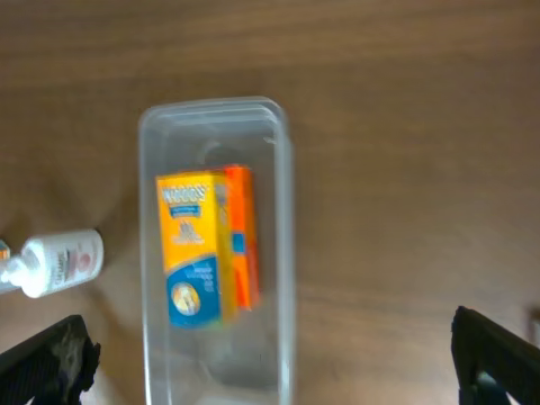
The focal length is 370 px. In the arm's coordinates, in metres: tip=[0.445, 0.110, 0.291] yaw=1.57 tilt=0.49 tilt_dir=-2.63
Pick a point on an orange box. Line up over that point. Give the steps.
Orange box: at (240, 196)
Where the gripper would land: (328, 233)
Offset right in the picture: about -0.083 m
Offset up in the picture: about 0.038 m
Picture right, in the arm's axes = (cos(yaw), sin(yaw)) = (cos(1.57), sin(1.57)) = (0.001, 1.000)
Picture up, in the arm's axes = (-sin(yaw), cos(yaw)) = (-1.000, 0.001)
Move = offset right * picture right + offset up * picture up = -0.083 * (0.001, 1.000) + 0.038 * (-1.000, 0.001) = (-0.038, -0.083) m
New position = tip + move = (0.445, 0.110) + (-0.038, -0.083) = (0.407, 0.027) m
Distance to move = sqrt((-0.038)^2 + (-0.083)^2) = 0.091 m
Lined up already (within 0.02 m)? 0.091 >= 0.02, so no
